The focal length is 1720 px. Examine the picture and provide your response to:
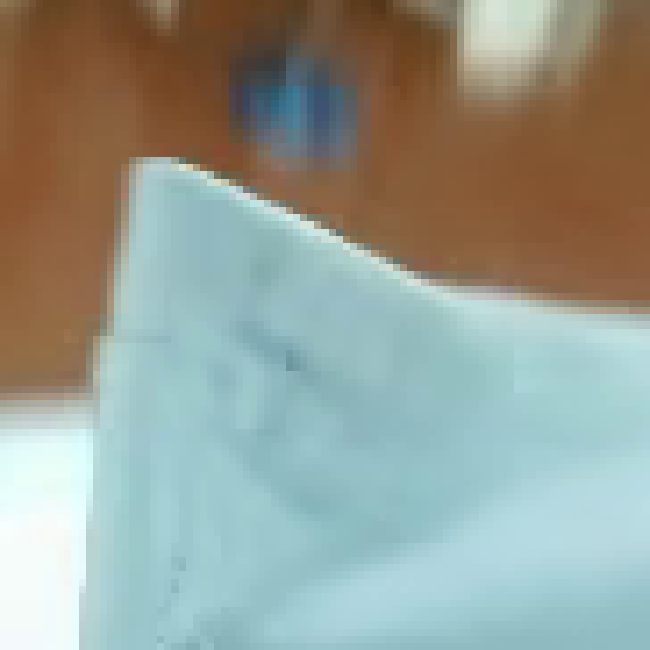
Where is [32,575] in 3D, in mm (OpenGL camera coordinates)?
(-155, -133, -899)

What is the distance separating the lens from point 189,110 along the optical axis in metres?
1.291

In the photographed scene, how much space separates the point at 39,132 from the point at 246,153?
153mm

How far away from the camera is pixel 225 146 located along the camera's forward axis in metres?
1.265

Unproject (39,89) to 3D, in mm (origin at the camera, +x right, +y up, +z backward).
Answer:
(-209, 174, -1261)

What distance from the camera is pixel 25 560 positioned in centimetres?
90.6

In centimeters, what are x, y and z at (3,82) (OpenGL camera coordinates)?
(-23.5, 17.9, -125.8)

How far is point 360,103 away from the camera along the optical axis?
1362mm

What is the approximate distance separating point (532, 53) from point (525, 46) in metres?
0.010

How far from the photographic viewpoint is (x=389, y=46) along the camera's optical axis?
1.440 meters

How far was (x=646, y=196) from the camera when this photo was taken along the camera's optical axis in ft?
4.460

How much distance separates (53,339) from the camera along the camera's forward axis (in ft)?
3.447

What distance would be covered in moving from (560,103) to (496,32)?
0.105 meters

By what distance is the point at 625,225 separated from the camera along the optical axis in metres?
1.322

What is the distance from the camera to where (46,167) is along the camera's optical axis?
1.186 m

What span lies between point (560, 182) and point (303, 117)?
0.201 meters
